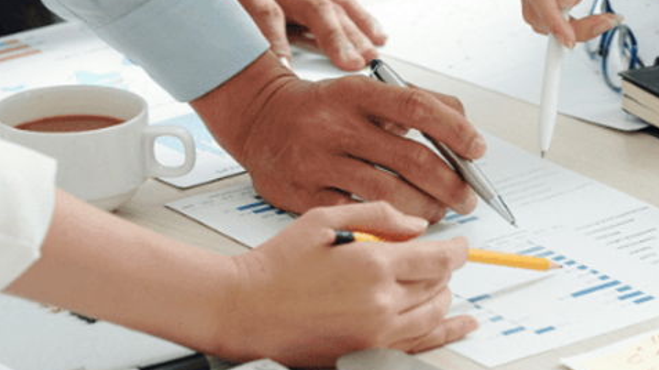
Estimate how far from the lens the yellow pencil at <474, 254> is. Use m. about 0.94 meters
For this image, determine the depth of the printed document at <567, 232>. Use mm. about 1002 millimeters
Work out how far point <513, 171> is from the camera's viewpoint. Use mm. about 1083 millimeters
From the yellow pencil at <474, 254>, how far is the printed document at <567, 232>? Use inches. about 3 inches
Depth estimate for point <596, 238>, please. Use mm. about 996 millimeters
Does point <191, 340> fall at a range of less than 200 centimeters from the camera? yes
